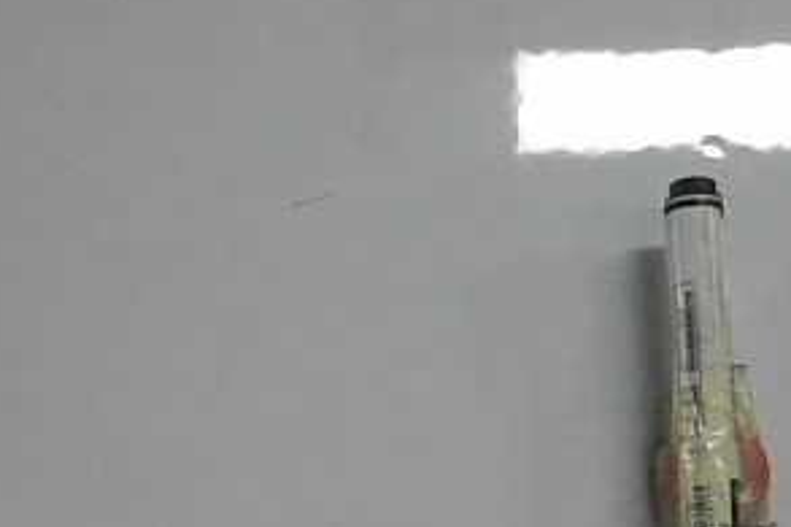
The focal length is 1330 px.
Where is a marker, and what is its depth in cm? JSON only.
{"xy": [711, 466], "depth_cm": 32.9}
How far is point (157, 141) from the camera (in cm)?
36.6
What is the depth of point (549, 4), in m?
0.38
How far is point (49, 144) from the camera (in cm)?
36.3
